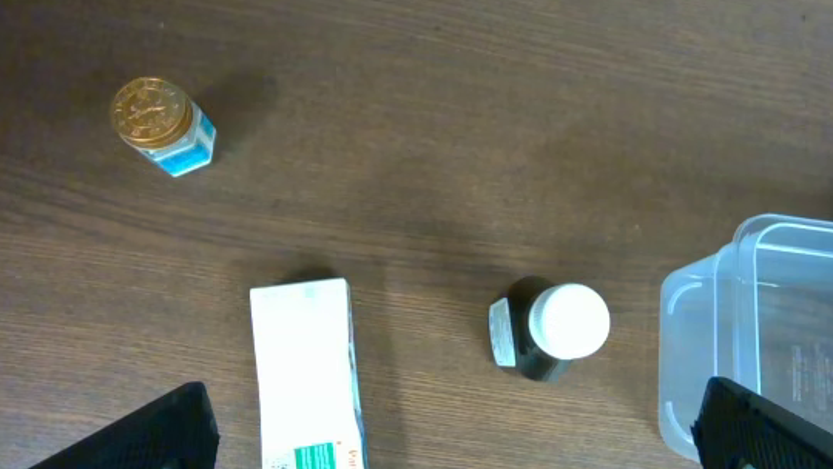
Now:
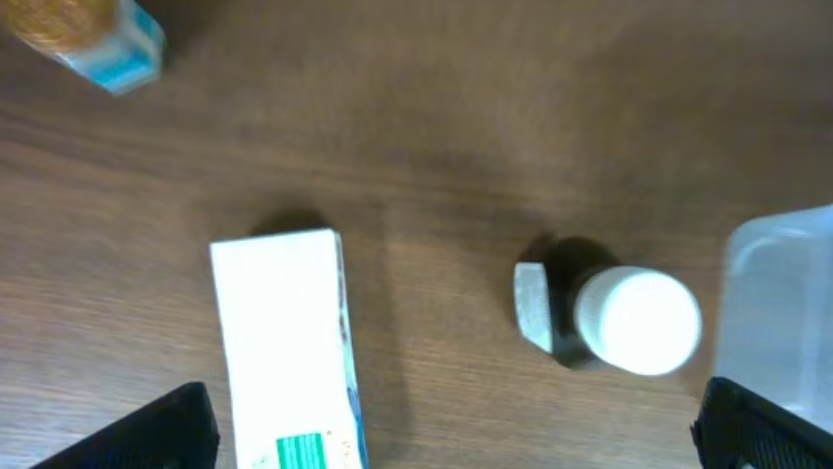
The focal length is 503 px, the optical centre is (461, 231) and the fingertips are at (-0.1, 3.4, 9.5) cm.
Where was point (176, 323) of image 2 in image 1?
[212, 359]
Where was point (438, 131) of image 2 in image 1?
[427, 206]
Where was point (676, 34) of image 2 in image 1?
[607, 131]
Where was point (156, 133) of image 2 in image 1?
[206, 207]
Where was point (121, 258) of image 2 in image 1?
[172, 306]
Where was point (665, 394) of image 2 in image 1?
[620, 417]
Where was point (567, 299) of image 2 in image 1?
[524, 317]
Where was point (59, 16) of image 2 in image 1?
[152, 123]
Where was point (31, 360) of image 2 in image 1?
[90, 392]
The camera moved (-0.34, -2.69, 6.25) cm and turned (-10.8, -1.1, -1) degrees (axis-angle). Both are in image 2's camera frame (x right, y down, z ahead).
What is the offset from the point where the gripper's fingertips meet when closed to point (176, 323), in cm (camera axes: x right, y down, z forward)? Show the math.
In image 1: (212, 359)
Lens distortion: small
Without the rotation = (212, 359) rotated by (10.8, 1.1, 1) degrees = (229, 257)
Parallax in y = 257 - 323 = -66 px
Pixels from centre = 257 - 231 = 26 px
Depth = (focal length × move down - pixels from centre × move ahead) / parallax = (503 × (-2.69) - 26 × 6.25) / (-66) = (-1353.07 - 162.5) / (-66) = -1515.57 / (-66) = 23.0 cm
Right of the camera = (x - centre x) × depth / focal length = (176 - 461) × 23.0 / 503 = -13.0 cm
Down from the camera = (y - centre y) × depth / focal length = (323 - 231) × 23.0 / 503 = 4.2 cm
From the fingertips = (right, down, depth) - fingertips = (-13.0, 4.2, 23.0) - (-0.1, 3.4, 9.5) = (-12.9, 0.8, 13.5) cm
If I closed now, would that point be between the fingertips? no
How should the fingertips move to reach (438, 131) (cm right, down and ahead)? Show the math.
In image 1: (427, 206)
Lens distortion: small
Without the rotation = (427, 206) rotated by (10.8, 1.1, 1) degrees = (437, 108)
Parallax in y = 108 - 131 = -23 px
Pixels from centre = 108 - 231 = -123 px
Depth = (focal length × move down - pixels from centre × move ahead) / parallax = (503 × (-2.69) - (-123) × 6.25) / (-23) = (-1353.07 - (-768.75)) / (-23) = -584.32 / (-23) = 25.4 cm
Right of the camera = (x - centre x) × depth / focal length = (438 - 461) × 25.4 / 503 = -1.2 cm
Down from the camera = (y - centre y) × depth / focal length = (131 - 231) × 25.4 / 503 = -5.0 cm
From the fingertips = (right, down, depth) - fingertips = (-1.2, -5.0, 25.4) - (-0.1, 3.4, 9.5) = (-1.1, -8.4, 15.9) cm
If I closed now, would that point be between the fingertips? no
